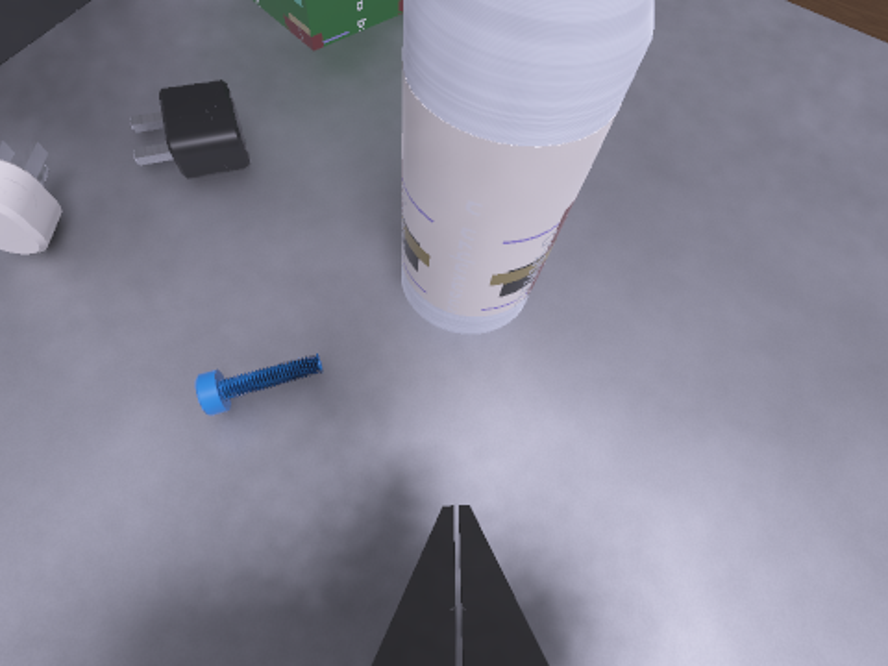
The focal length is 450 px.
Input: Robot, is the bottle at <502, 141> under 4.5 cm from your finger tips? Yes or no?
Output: No
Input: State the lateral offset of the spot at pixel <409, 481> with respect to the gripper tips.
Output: Approximately 1.5 cm to the left.
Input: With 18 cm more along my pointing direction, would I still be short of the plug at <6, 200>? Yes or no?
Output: No
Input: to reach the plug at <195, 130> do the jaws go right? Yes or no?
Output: No
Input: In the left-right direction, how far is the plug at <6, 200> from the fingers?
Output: For the plug at <6, 200>: 16.3 cm to the left.
